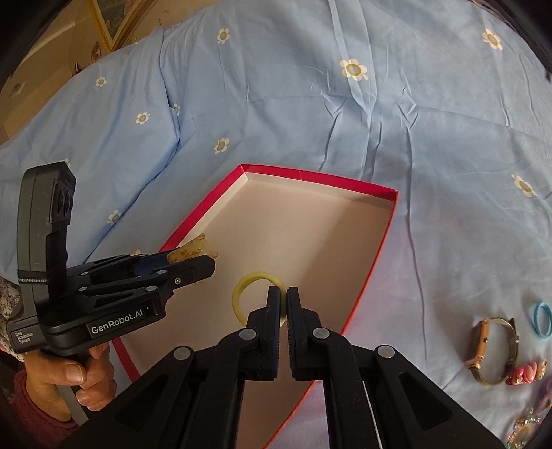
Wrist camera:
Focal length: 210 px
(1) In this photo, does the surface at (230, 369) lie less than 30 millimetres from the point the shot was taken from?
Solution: no
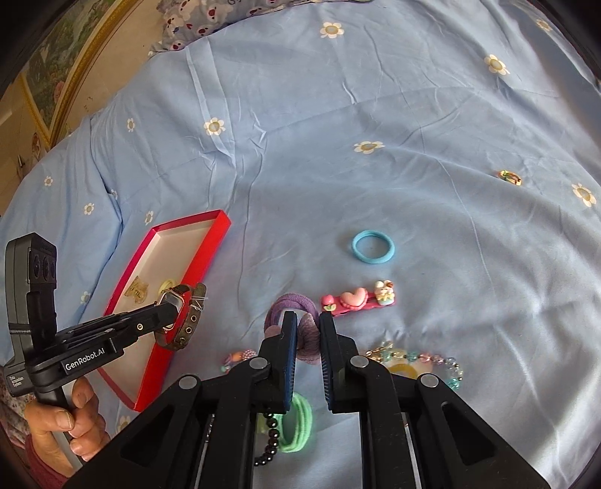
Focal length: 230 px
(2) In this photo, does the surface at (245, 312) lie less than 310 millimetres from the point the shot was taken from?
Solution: yes
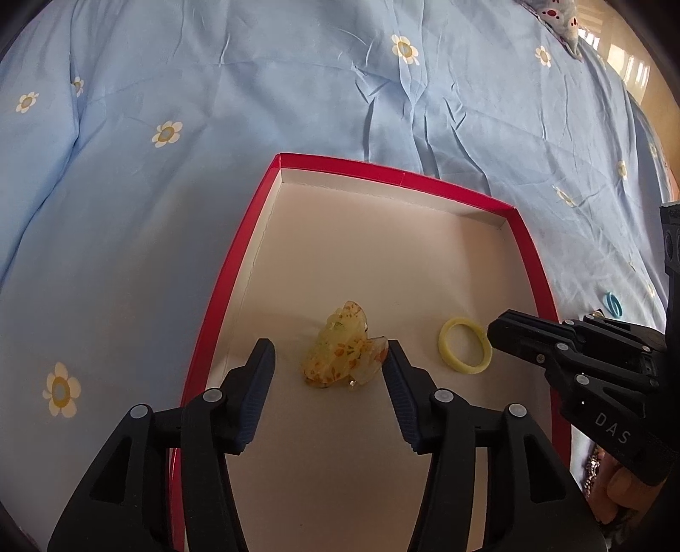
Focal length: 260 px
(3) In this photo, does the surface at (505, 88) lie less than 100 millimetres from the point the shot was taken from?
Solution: no
